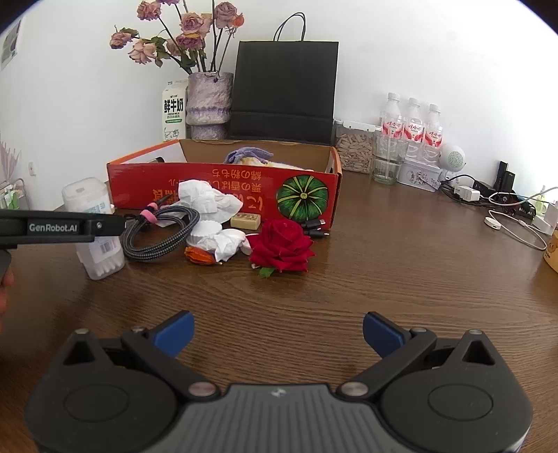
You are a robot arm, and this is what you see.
Q: Is the red rose at pixel (281, 246)'s width under 0.04 metres?
A: No
Q: The red rose at pixel (281, 246) and the milk carton at pixel (175, 95): which one is nearer to the camera?
A: red rose
Q: Estimate, in the real 3D scene, the distance from the red rose at pixel (281, 246) to the small yellow block at pixel (244, 221). In metres, please. Round it.
A: 0.09
